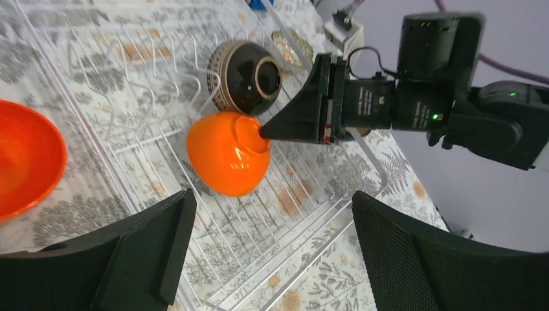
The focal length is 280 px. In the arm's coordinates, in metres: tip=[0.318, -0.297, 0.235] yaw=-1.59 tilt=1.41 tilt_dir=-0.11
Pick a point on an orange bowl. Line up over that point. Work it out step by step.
Orange bowl: at (33, 149)
Where the gripper would land: (172, 256)
Error right in the image ≈ -0.152 m
Error up in the image ≈ 0.077 m
Image right, in the arm's axes = (cos(yaw), sin(yaw)) = (cos(-1.59), sin(-1.59)) = (-0.019, -1.000)
Image up, in the arm's axes = (-sin(yaw), cos(yaw)) = (1.000, -0.019)
Move = error right × image right + error up × image up = -0.152 × (-0.019, -1.000) + 0.077 × (1.000, -0.019) = (0.080, 0.151) m
Target = tip + move = (0.318, -0.297) + (0.080, 0.151) = (0.398, -0.146) m
Length of the move = √(0.080² + 0.151²) = 0.171 m
Already lined up (within 0.02 m)? 0.171 ≥ 0.02, so no
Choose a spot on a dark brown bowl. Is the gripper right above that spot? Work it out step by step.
Dark brown bowl: at (243, 63)
Where the gripper would land: (172, 256)
Error right in the image ≈ 0.022 m
Error up in the image ≈ 0.220 m
Image right, in the arm's axes = (cos(yaw), sin(yaw)) = (cos(-1.59), sin(-1.59)) = (-0.019, -1.000)
Image up, in the arm's axes = (-sin(yaw), cos(yaw)) = (1.000, -0.019)
Move = error right × image right + error up × image up = 0.022 × (-0.019, -1.000) + 0.220 × (1.000, -0.019) = (0.220, -0.026) m
Target = tip + move = (0.318, -0.297) + (0.220, -0.026) = (0.538, -0.323) m
Length of the move = √(0.220² + (-0.026)²) = 0.222 m
Lined up (within 0.02 m)? 0.222 ≥ 0.02, so no
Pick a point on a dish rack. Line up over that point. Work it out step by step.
Dish rack: at (142, 45)
Where the gripper would land: (172, 256)
Error right in the image ≈ -0.100 m
Error up in the image ≈ 0.290 m
Image right, in the arm's axes = (cos(yaw), sin(yaw)) = (cos(-1.59), sin(-1.59)) = (-0.019, -1.000)
Image up, in the arm's axes = (-sin(yaw), cos(yaw)) = (1.000, -0.019)
Move = error right × image right + error up × image up = -0.100 × (-0.019, -1.000) + 0.290 × (1.000, -0.019) = (0.292, 0.094) m
Target = tip + move = (0.318, -0.297) + (0.292, 0.094) = (0.610, -0.203) m
Length of the move = √(0.292² + 0.094²) = 0.307 m
Already lined up (within 0.02 m)? 0.307 ≥ 0.02, so no
